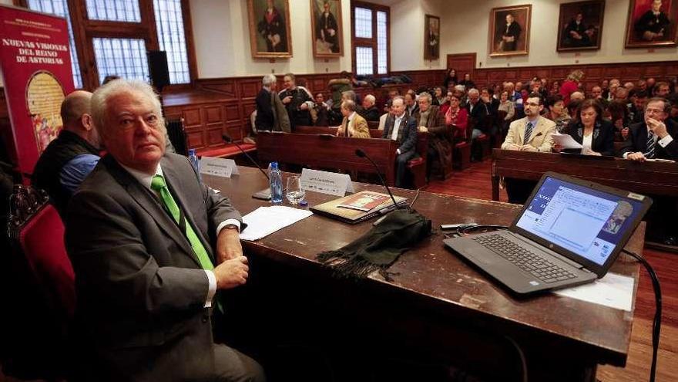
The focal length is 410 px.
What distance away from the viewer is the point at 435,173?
570 centimetres

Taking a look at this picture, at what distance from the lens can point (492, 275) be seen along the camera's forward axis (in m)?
1.15

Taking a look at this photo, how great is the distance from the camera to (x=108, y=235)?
1088 mm

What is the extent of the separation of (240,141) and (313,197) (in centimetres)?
541

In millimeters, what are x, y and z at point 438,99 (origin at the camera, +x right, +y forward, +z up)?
(2101, 8562, 1914)

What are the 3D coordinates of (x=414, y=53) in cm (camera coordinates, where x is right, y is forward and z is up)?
(226, 1210, 408)

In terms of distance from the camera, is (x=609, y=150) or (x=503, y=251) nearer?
(x=503, y=251)

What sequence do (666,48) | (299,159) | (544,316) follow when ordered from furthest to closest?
(666,48) → (299,159) → (544,316)

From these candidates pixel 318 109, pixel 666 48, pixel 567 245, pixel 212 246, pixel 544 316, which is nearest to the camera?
pixel 544 316

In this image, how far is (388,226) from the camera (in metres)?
1.43

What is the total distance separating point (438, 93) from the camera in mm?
8836

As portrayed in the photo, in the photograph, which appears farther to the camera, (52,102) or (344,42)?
(344,42)

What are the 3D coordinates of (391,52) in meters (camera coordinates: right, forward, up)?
(1.60, 12.31, 4.17)

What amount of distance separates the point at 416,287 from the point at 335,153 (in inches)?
125

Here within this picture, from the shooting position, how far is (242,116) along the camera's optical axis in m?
7.16

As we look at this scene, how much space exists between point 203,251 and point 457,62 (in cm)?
1355

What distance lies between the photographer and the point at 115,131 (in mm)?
1216

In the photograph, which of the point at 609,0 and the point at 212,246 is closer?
the point at 212,246

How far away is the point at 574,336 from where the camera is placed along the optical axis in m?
0.90

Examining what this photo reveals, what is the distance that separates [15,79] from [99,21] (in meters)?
3.09

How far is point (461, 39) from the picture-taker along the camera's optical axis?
43.4 feet

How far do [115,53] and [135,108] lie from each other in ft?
19.5

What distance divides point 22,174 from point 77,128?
1613mm
